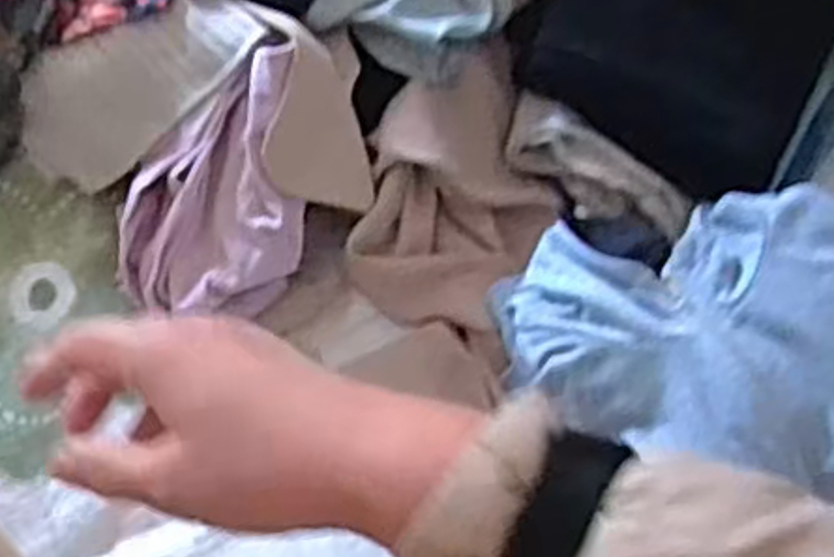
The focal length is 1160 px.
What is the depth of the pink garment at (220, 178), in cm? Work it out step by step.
Opposite edges: (254, 44), (252, 319)
Real size ~ 22.6 cm
Size in the image = sqrt((254 - 252)**2 + (319 - 44)**2) = 275 px
Distance from the camera = focal length * real size / size in the image = 1160 * 22.6 / 275 = 95.3 cm
